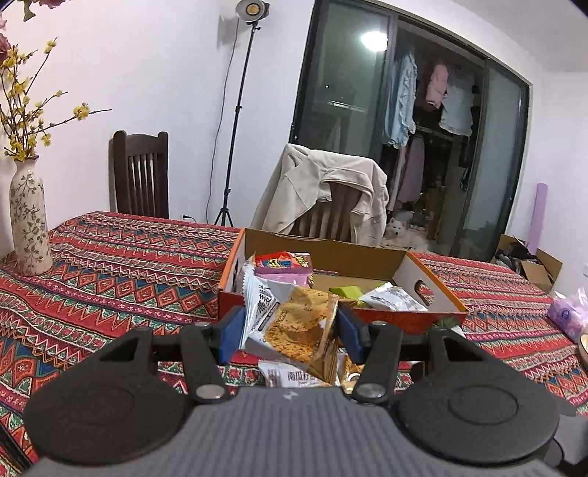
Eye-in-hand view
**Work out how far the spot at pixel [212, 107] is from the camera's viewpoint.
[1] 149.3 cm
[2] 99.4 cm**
1

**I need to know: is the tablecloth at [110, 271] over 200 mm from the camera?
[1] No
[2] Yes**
2

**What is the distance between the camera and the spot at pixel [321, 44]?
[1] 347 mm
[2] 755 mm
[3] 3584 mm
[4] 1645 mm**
4

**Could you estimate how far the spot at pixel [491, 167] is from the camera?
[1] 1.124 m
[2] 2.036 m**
2

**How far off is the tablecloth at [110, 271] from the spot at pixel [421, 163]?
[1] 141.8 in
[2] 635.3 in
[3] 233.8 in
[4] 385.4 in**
1

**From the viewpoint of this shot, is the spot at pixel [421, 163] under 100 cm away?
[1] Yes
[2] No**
2

